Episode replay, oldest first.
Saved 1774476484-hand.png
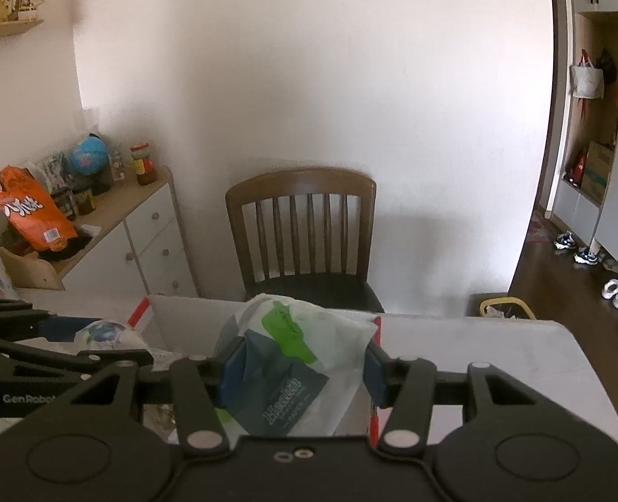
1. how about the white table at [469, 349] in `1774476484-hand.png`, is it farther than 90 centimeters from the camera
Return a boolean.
false
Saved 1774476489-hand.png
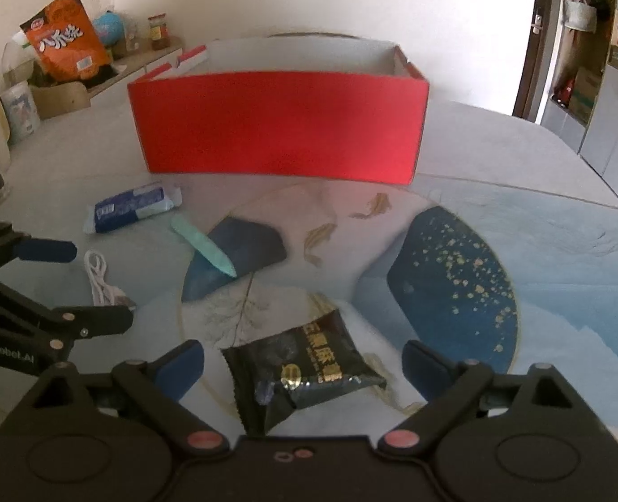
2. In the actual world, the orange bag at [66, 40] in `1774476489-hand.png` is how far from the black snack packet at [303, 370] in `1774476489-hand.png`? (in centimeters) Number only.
83.8
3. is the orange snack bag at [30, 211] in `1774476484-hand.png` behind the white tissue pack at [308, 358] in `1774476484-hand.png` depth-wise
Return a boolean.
true
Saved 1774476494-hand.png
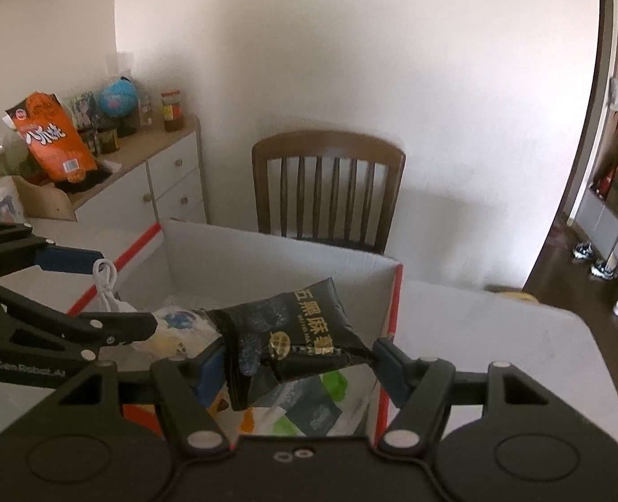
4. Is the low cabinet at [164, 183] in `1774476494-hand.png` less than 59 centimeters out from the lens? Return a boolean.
false
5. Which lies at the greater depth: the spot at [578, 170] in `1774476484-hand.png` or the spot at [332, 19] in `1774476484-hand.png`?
spot at [578, 170] in `1774476484-hand.png`
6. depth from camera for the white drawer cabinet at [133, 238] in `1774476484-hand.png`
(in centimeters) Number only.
86.7
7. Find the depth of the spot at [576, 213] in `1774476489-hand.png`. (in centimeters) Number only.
30.1
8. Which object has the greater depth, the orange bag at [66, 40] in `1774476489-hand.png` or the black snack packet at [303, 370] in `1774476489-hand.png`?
orange bag
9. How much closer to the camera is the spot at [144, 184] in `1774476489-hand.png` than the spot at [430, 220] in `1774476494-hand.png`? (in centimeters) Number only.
77.8
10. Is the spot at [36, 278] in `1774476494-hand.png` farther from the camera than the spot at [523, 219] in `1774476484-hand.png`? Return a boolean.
false
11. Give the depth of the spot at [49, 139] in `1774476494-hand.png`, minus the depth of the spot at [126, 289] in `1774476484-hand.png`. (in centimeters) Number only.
-32.1
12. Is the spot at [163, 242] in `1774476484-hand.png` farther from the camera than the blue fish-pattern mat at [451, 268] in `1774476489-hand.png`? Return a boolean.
true
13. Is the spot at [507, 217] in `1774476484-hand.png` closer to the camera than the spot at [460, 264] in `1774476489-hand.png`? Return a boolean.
false
